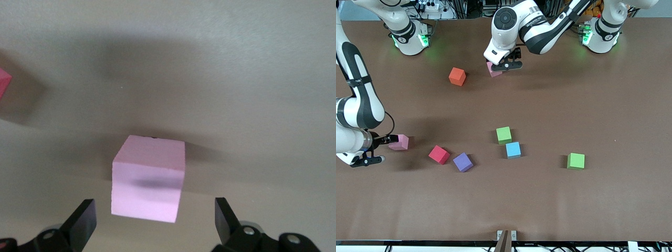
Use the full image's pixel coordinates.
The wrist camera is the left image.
Across and up/down, how far is the red block at x=4, y=82 from where the TCP is pointing, in m? Positive means left and down.

[0.164, -0.101]

After a 0.1 meters push forward along its pointing axis, is the end effector still shy of the red block at x=4, y=82? Yes or no?

no

